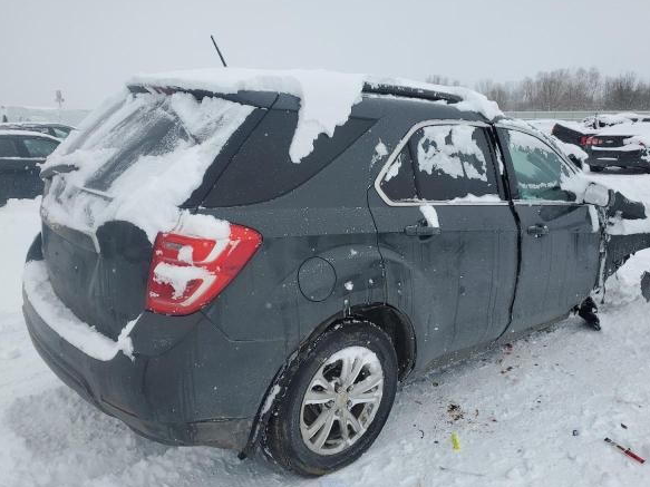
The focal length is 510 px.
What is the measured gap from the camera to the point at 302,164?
2.18 m

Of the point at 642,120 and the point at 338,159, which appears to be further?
the point at 642,120

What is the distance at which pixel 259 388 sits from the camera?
82.0 inches

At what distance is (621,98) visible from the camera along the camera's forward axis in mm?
58057

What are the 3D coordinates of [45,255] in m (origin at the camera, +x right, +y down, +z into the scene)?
(-1.46, 0.06, 2.70)

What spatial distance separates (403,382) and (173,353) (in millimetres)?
1480

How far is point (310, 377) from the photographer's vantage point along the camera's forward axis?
222 cm

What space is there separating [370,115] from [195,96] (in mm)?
815

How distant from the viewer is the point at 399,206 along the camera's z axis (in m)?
2.44

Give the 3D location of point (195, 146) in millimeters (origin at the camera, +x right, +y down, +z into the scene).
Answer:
(-526, -395, 2083)

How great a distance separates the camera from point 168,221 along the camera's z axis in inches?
75.0

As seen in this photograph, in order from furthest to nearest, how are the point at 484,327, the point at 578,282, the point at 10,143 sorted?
the point at 10,143
the point at 578,282
the point at 484,327

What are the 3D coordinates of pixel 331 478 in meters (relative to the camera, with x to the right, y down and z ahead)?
(0.03, 1.13, 2.45)

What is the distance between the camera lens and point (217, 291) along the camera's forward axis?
6.27 ft

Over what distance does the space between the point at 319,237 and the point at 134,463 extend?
1495 millimetres

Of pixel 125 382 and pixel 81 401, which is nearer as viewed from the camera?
pixel 125 382

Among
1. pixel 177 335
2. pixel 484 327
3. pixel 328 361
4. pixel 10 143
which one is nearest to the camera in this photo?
pixel 177 335

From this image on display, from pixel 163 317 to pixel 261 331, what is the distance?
374mm

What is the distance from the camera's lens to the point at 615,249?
157 inches

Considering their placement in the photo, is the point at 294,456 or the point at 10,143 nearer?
the point at 294,456

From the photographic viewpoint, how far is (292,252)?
2056 mm

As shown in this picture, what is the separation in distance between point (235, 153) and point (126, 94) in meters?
1.08

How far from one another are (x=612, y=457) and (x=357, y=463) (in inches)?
50.2
